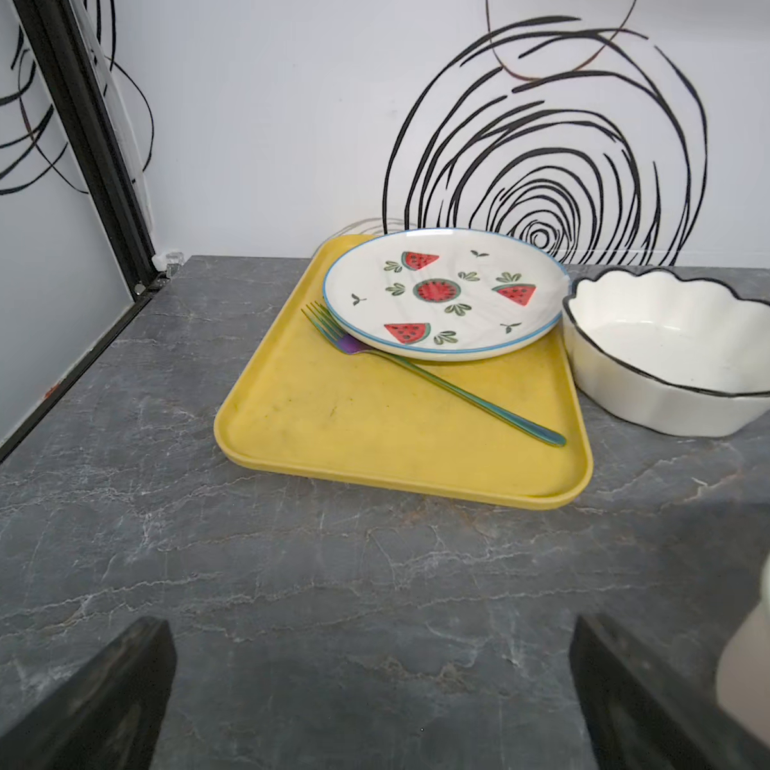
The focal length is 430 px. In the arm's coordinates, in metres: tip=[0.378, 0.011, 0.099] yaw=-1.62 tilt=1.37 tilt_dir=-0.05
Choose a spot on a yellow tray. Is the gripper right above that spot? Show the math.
Yellow tray: at (320, 412)
Spot straight below the gripper: (370, 762)
Error right in the picture ≈ -0.032 m
Error up in the picture ≈ 0.171 m
Picture right, in the arm's axes = (cos(yaw), sin(yaw)) = (cos(-1.62), sin(-1.62)) = (-0.049, -0.999)
Picture up, in the arm's axes = (-sin(yaw), cos(yaw)) = (0.999, -0.049)
Move = error right * picture right + error up * picture up = -0.032 * (-0.049, -0.999) + 0.171 * (0.999, -0.049) = (0.172, 0.024) m
New position = tip + move = (0.378, 0.011) + (0.172, 0.024) = (0.550, 0.035) m
Length of the move = sqrt(0.172^2 + 0.024^2) = 0.174 m
Lined up (within 0.02 m)? 0.174 >= 0.02, so no
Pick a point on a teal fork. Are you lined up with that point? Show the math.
Teal fork: at (350, 346)
Spot straight below the gripper: (370, 762)
Error right in the picture ≈ -0.015 m
Error up in the picture ≈ 0.238 m
Picture right, in the arm's axes = (cos(yaw), sin(yaw)) = (cos(-1.62), sin(-1.62)) = (-0.049, -0.999)
Picture up, in the arm's axes = (-sin(yaw), cos(yaw)) = (0.999, -0.049)
Move = error right * picture right + error up * picture up = -0.015 * (-0.049, -0.999) + 0.238 * (0.999, -0.049) = (0.238, 0.003) m
New position = tip + move = (0.378, 0.011) + (0.238, 0.003) = (0.616, 0.014) m
Length of the move = sqrt(0.238^2 + 0.003^2) = 0.238 m
Lined up (within 0.02 m)? 0.238 >= 0.02, so no
